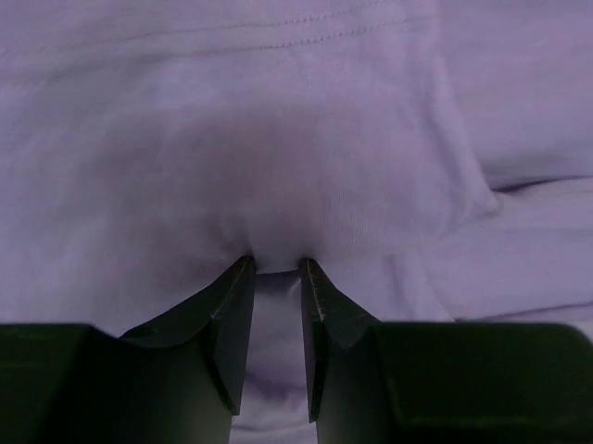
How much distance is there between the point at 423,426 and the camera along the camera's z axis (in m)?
0.03

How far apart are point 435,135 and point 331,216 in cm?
5.0

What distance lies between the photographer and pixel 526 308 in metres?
0.18

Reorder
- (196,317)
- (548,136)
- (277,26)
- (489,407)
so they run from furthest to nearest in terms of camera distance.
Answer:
1. (548,136)
2. (277,26)
3. (196,317)
4. (489,407)

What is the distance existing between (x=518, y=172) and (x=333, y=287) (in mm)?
101

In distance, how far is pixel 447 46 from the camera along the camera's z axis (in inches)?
5.05

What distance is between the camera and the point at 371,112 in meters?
0.13

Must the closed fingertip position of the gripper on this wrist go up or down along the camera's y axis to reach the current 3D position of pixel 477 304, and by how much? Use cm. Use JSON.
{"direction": "down", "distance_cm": 2.2}

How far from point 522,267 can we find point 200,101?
6.41 inches

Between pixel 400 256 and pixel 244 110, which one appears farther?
pixel 400 256

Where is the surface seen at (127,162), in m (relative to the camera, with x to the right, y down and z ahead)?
(-0.059, -0.023, 0.132)

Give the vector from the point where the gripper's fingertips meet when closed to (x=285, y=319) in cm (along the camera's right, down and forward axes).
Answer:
(0.4, 2.5, 1.2)

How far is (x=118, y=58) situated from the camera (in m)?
0.12

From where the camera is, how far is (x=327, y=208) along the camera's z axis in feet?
0.46

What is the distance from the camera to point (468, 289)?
0.17 m

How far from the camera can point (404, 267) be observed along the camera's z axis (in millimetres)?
163

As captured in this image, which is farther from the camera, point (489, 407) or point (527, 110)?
point (527, 110)

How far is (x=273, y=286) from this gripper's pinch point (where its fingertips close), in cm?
1.2

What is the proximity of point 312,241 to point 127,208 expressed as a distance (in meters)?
0.07

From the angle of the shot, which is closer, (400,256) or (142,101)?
(142,101)

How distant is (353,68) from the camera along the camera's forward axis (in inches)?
4.99

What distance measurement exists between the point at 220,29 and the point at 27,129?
0.08m

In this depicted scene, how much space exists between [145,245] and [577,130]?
177mm

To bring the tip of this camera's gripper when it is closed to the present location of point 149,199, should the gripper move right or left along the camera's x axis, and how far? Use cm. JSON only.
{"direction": "left", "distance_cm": 4.8}

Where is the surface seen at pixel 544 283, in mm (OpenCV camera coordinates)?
(124, 28, 175)

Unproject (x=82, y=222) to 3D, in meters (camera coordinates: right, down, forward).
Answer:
(-0.081, -0.001, 0.140)

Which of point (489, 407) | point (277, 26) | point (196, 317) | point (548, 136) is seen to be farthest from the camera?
point (548, 136)
